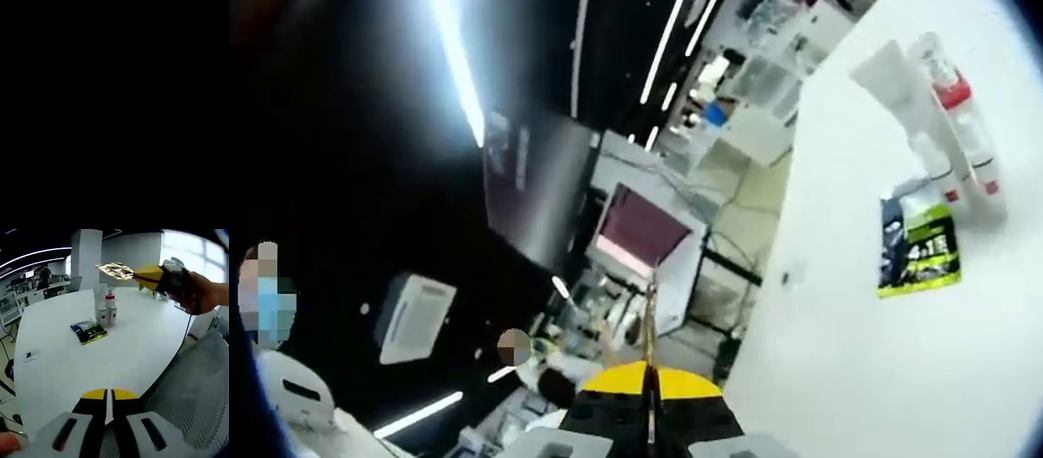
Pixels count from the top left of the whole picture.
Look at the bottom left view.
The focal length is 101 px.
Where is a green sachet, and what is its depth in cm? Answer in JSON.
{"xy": [89, 330], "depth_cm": 41.1}
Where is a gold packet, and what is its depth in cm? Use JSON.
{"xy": [115, 270], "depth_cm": 12.0}
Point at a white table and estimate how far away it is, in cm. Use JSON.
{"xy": [135, 348], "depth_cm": 35.1}
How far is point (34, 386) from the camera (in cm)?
21.0
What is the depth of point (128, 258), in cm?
218.7
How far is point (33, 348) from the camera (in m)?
0.321
